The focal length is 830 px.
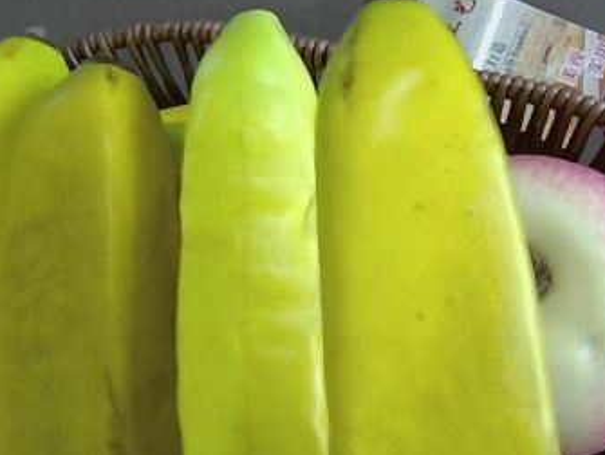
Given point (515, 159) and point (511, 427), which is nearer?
point (511, 427)

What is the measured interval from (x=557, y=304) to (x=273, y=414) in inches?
3.39

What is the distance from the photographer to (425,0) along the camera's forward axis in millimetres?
292

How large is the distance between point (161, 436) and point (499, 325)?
4.08 inches

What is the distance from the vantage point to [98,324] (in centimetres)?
18.6

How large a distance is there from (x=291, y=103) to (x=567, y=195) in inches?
3.10

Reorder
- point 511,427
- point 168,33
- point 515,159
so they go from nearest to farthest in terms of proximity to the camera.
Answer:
point 511,427 < point 515,159 < point 168,33

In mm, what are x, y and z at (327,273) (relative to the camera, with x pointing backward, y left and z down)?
(-114, -3, 6)

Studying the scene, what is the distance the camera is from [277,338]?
0.444ft

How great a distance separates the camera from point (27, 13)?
34.3 centimetres

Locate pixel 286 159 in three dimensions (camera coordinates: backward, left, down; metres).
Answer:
(-0.148, 0.003, -0.012)

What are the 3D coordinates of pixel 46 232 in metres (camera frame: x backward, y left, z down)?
(-0.198, 0.059, 0.001)

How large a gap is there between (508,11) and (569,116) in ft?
0.207

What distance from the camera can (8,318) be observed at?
19.7cm

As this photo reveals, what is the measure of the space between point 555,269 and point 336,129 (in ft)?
0.305

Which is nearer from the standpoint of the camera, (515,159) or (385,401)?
(385,401)

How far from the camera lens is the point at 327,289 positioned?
0.114m

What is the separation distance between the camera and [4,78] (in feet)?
0.764

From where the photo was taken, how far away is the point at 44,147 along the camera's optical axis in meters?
0.207

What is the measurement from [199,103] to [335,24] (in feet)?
0.505

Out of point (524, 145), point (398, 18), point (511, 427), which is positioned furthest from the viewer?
point (524, 145)

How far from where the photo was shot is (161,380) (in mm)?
190

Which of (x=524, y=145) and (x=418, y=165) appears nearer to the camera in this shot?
(x=418, y=165)
